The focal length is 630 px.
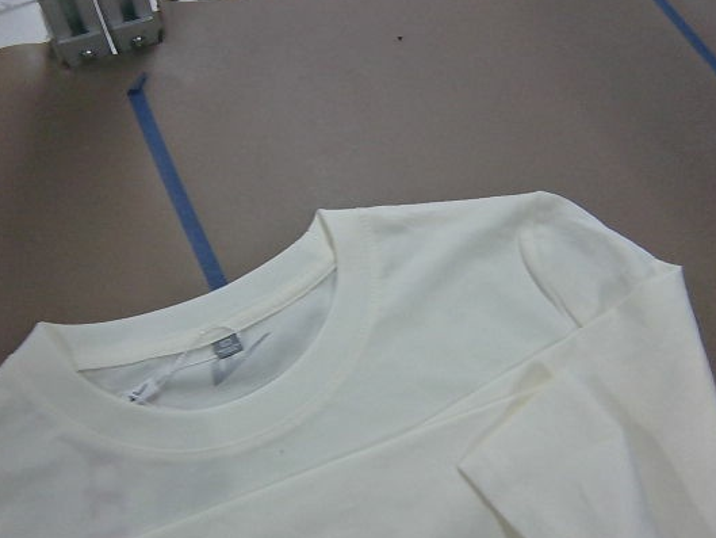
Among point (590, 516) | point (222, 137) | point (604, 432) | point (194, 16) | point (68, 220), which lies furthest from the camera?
point (194, 16)

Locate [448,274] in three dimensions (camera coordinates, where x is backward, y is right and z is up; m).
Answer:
(-0.374, 0.054, -0.003)

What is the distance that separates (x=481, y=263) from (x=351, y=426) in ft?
0.411

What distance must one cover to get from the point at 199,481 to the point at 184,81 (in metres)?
0.252

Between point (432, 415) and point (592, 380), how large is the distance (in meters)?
0.094

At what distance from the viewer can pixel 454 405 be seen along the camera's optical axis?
0.341 metres

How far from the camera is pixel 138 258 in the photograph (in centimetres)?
36.1

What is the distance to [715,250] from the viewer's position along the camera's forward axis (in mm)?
398

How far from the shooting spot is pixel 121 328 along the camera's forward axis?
1.121ft

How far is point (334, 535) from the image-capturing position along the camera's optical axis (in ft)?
1.007

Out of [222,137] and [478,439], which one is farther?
[222,137]

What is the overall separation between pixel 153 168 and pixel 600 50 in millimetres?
328

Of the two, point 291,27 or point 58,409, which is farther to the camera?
point 291,27

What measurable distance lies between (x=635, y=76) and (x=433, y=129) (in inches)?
6.36

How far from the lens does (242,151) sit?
15.64 inches

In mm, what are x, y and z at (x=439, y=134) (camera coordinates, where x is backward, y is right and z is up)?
(-416, 54, 89)

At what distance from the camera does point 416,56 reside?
1.453 feet

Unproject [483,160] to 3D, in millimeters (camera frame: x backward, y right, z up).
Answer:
(-411, 82, 71)

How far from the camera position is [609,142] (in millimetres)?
426

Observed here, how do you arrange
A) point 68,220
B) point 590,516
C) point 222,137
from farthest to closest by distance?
point 222,137 > point 68,220 > point 590,516

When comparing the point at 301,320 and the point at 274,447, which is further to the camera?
the point at 301,320

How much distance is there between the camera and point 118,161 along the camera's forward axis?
385 mm

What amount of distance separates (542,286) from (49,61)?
345 mm
